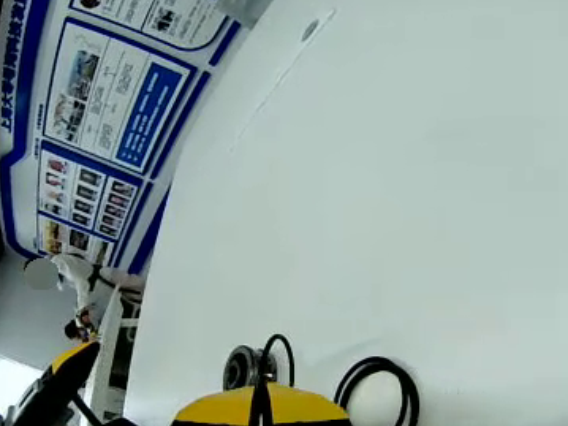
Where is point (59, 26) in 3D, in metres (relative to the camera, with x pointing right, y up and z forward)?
(-1.541, 1.351, 1.692)

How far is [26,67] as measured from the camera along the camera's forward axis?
1.853 m

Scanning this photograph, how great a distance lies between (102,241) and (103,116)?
171.2 cm

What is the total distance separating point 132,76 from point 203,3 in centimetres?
75.6

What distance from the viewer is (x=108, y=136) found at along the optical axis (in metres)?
2.481

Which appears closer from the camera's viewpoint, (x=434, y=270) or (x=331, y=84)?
(x=434, y=270)

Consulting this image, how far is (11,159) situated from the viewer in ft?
8.114

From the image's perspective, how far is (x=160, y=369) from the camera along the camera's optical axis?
1.385 ft

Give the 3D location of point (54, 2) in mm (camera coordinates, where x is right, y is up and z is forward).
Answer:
(-1524, 1481, 1548)

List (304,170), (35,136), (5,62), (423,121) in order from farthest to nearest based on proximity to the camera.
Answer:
(35,136) → (5,62) → (304,170) → (423,121)

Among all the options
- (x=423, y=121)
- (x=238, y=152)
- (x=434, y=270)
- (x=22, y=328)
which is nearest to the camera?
(x=434, y=270)

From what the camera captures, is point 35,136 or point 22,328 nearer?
point 35,136

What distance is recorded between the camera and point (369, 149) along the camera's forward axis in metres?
0.205

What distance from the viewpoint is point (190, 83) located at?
222.9cm

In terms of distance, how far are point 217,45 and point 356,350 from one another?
7.487 feet

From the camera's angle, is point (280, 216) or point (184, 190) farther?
point (184, 190)

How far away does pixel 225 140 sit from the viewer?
585 mm

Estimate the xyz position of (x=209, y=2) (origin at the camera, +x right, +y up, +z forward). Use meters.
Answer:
(-0.446, 1.346, 1.790)

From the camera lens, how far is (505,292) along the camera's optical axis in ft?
0.324

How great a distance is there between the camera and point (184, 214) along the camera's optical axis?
65.7cm

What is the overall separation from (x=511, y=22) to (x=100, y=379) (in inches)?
84.93

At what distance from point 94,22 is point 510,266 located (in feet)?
8.244

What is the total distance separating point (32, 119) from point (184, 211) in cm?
262.5
